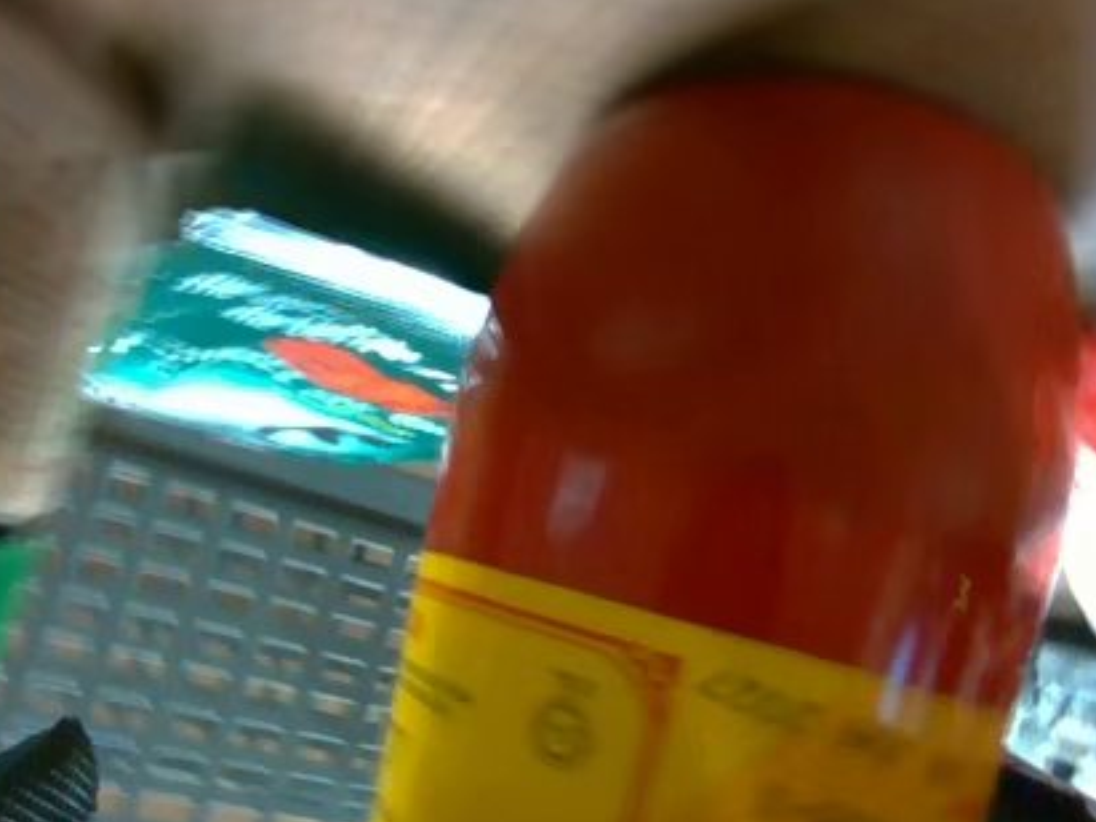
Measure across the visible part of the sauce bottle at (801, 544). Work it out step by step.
Physical span ~ 5.6 cm
Endpoints: (447, 474), (1043, 593)
Span in pixels = sqrt((1043 - 447)**2 + (593 - 474)**2) = 608 px
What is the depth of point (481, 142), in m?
0.106
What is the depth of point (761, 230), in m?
0.073
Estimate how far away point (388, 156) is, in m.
0.117
